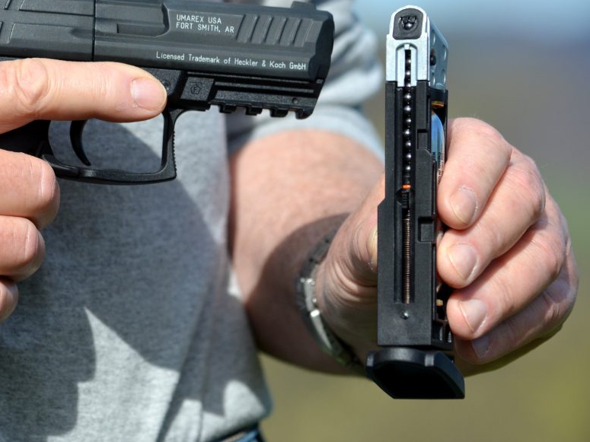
I need the actual distance from the pistol seen at 97,32 to the wristwatch seen at 314,312, not the on-screen one.
A) 0.074 m
B) 0.342 m
C) 0.034 m
D) 0.159 m
-> D)
How far back from the lens is the pistol seen at 97,32?
A) 0.298 m
B) 0.143 m
C) 0.431 m
D) 0.207 m
-> C)
Tell me how far into the scene the wristwatch sits, measured from the camera.
A) 0.315 m
B) 0.789 m
C) 0.499 m
-> C)
How far does the camera sit from the point at 427,311?
A) 0.213 m
B) 0.388 m
C) 0.708 m
-> B)
Distance between the point at 148,220 and the point at 427,311 please
A) 0.148 m
B) 0.519 m
C) 0.277 m
-> A)
Which object lies further away from the lens, the point at 148,220 or the point at 511,287?
A) the point at 148,220
B) the point at 511,287
-> A)
Estimate how far from the lens the point at 230,61 is.
A) 0.430 m
B) 0.217 m
C) 0.855 m
D) 1.699 m
-> A)
What is the true 3D distance from the point at 511,287 to the point at 230,61?
A) 0.131 m
B) 0.259 m
C) 0.033 m
D) 0.066 m
-> A)
